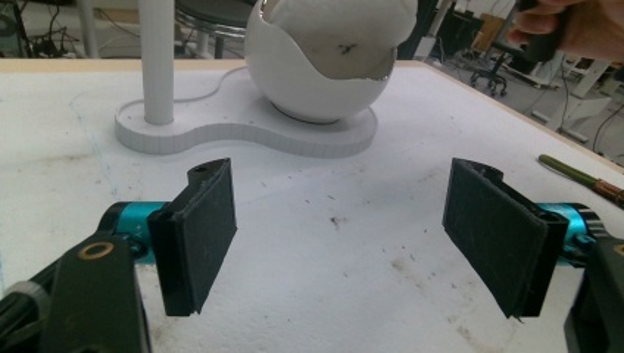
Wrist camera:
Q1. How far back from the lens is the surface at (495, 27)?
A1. About 3.639 metres

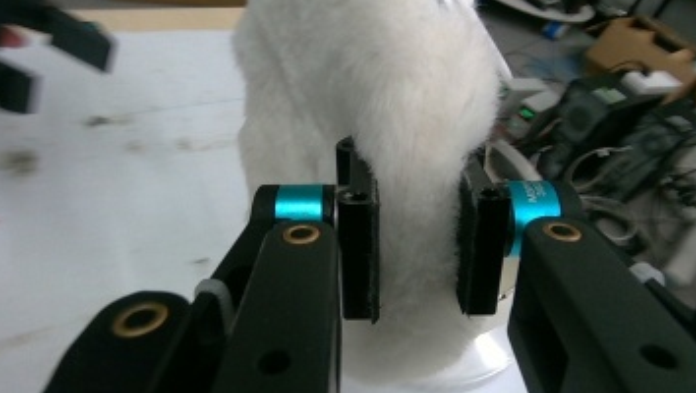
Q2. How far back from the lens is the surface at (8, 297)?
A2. About 0.257 metres

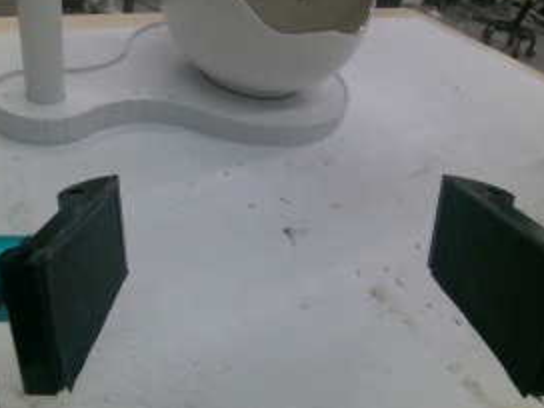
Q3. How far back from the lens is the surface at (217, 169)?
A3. About 0.246 metres

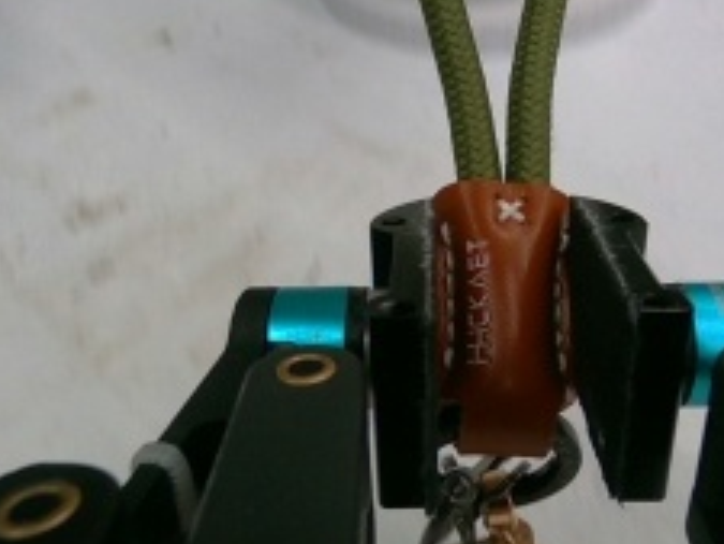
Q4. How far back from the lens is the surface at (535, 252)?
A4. About 0.106 metres

